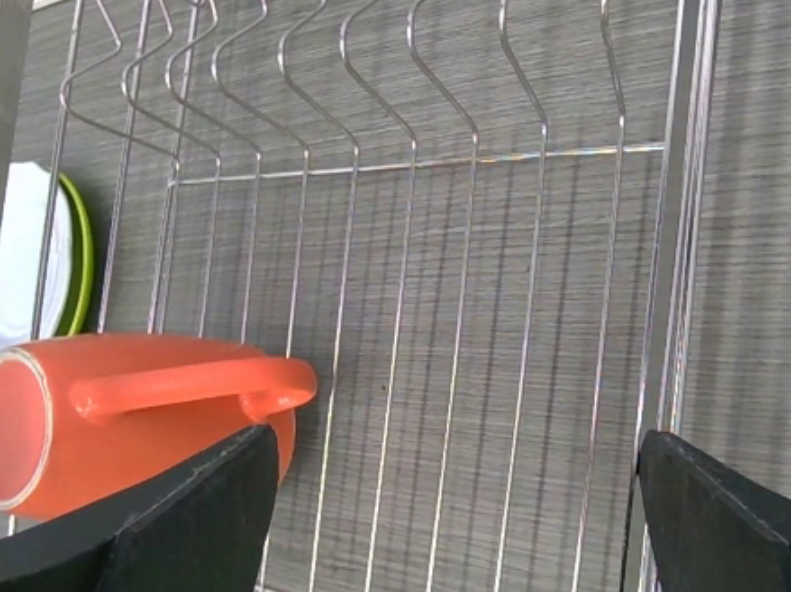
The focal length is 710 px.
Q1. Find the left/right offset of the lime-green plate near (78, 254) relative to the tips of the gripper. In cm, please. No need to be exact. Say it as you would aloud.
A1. Left: twenty-three centimetres

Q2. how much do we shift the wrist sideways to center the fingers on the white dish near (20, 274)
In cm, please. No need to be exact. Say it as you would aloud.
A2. Left: thirty centimetres

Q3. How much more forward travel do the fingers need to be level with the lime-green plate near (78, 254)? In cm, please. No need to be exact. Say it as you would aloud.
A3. Twenty-four centimetres

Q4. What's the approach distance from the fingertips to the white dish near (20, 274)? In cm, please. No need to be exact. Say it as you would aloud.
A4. Twenty-six centimetres

